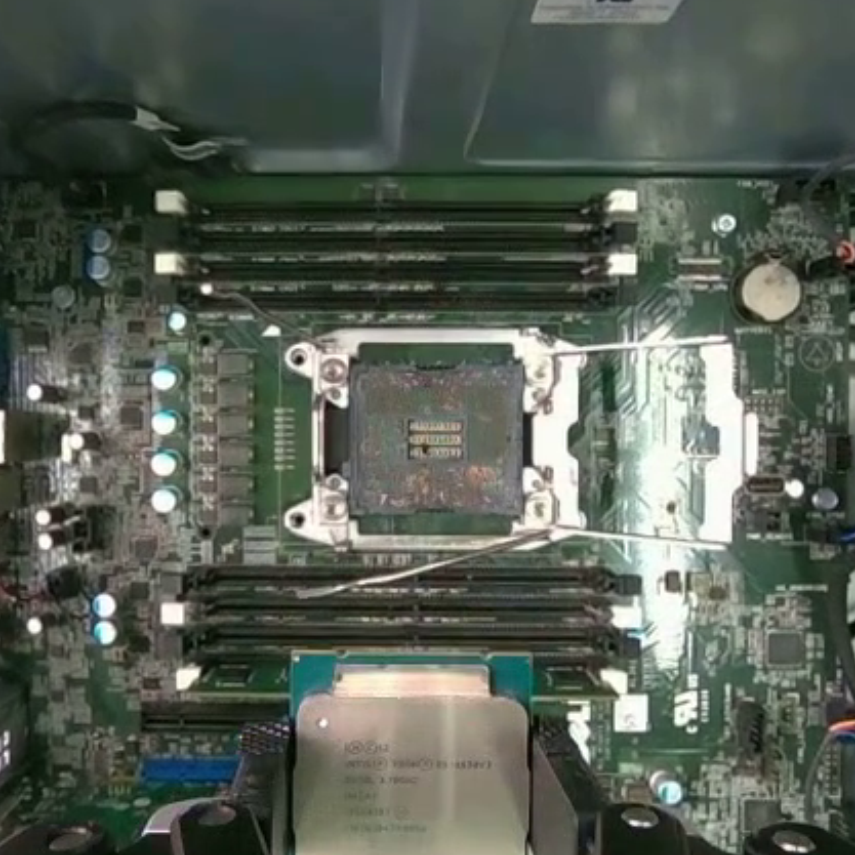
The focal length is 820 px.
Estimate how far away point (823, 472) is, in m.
0.28
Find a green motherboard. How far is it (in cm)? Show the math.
Pixel: (290, 365)
Opposite edges: (29, 505), (841, 514)
Size in pixels = sqrt((841 - 29)^2 + (514 - 505)^2) = 812 px
Physical size: about 28.0 cm
Distance from the camera = focal length * physical size / size in pixels = 820 * 28.0 / 812 = 28.3 cm
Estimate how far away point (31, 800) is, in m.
0.27
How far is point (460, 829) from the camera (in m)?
0.15
